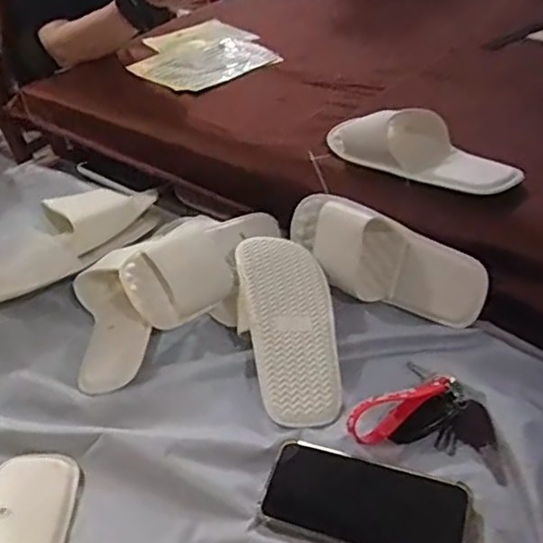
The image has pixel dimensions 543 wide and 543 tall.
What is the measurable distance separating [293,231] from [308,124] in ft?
0.575

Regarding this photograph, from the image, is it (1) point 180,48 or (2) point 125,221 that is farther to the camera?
(1) point 180,48

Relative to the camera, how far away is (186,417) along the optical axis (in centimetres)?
59.5

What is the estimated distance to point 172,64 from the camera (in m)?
1.063

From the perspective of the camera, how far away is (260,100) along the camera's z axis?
912 millimetres

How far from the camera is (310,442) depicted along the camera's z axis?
1.831 feet

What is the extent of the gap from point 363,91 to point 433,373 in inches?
17.90

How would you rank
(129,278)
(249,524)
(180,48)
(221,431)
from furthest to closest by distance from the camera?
(180,48) > (129,278) > (221,431) > (249,524)

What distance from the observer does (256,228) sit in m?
0.774

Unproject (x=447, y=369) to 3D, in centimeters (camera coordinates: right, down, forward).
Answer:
(17.4, 9.7, 61.0)

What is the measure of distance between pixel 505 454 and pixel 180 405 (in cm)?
30.3

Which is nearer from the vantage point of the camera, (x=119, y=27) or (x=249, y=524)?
(x=249, y=524)

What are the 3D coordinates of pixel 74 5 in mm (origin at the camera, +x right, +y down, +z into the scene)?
(-421, -567, 1310)

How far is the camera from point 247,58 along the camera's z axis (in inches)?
40.81

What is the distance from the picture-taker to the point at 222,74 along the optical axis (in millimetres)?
977

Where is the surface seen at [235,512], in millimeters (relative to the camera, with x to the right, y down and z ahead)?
(-30, 203, 515)

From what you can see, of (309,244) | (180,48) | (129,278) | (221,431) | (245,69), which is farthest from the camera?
(180,48)

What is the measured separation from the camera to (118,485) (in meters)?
0.547

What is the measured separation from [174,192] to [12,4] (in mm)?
733

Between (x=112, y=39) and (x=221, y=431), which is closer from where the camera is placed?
(x=221, y=431)

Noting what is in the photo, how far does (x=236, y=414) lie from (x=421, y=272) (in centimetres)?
25.1

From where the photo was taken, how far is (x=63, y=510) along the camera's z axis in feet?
1.705

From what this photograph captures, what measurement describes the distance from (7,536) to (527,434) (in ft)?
1.473
